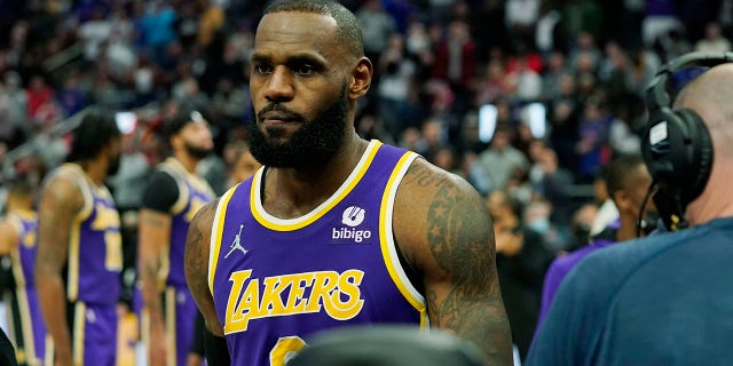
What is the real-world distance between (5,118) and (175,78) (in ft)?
9.31

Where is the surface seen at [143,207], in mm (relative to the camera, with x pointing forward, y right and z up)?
(7586, -1399, -155)

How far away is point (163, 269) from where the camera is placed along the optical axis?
25.2 ft

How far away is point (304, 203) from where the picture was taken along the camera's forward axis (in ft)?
12.2

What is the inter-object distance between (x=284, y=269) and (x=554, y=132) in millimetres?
12519

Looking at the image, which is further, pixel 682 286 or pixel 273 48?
pixel 273 48

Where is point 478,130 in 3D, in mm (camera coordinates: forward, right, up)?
(16078, 1486, 693)

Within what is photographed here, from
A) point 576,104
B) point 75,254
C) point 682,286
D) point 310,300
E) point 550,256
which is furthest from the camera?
point 576,104

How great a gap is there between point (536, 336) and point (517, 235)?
6323mm

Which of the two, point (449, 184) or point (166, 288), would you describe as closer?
point (449, 184)

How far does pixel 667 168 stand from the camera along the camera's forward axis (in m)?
2.47

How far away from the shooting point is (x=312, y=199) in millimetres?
3725

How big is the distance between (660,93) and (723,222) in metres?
0.32

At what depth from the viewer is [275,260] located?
360 cm

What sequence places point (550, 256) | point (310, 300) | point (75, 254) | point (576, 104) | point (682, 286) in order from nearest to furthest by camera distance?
point (682, 286) < point (310, 300) < point (75, 254) < point (550, 256) < point (576, 104)

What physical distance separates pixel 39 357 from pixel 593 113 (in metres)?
8.89

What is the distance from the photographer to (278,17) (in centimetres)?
371

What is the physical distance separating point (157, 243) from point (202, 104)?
10.3 meters

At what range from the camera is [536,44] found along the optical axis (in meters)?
18.5

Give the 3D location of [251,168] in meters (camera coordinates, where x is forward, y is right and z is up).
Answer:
(7.54, -0.72, 0.09)

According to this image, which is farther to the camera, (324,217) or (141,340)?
(141,340)

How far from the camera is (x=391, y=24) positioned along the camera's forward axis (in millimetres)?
19547

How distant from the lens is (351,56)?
12.3 ft
